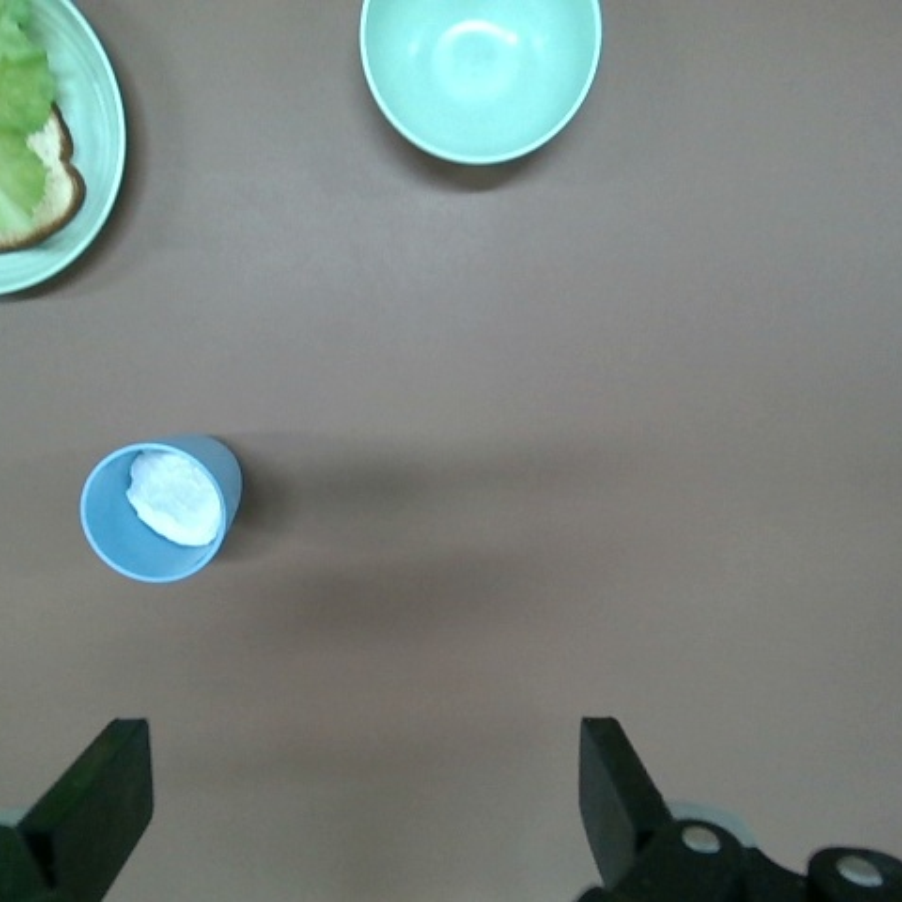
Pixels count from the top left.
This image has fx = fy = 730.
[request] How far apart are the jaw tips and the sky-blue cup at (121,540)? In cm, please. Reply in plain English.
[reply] Straight-line range from the fingertips to the sky-blue cup at (121,540): 31.1 centimeters.
